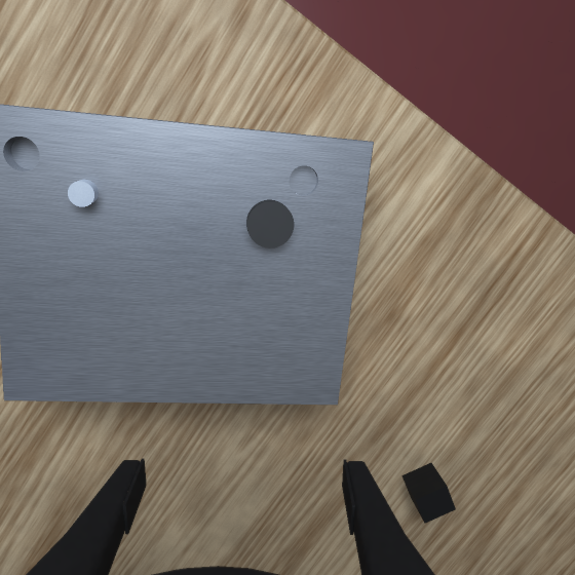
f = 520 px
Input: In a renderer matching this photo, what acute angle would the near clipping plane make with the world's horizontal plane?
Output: Around 19 degrees.
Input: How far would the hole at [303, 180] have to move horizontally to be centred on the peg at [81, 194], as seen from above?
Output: Around 12 cm.
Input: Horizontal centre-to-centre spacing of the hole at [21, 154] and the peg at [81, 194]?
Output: Around 3 cm.
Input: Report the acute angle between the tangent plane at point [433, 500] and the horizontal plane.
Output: Around 0 degrees.
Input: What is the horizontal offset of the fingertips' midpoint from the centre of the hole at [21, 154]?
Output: Around 14 cm.
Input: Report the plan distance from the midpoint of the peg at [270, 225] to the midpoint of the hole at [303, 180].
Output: Around 3 cm.
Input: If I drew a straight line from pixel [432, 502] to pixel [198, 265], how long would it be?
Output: Around 28 cm.
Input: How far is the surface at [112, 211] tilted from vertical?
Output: Around 90 degrees.
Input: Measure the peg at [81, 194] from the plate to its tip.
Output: Around 1 cm.
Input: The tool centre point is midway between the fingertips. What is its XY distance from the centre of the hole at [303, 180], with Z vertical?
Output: Around 9 cm.
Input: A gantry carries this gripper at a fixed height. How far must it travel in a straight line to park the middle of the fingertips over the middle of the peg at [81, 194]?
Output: Around 10 cm.
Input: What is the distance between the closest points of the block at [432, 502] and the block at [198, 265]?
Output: Around 14 cm.
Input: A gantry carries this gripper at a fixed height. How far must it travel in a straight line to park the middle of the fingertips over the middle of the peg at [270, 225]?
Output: Around 6 cm.
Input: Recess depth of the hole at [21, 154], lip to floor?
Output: Around 1 cm.
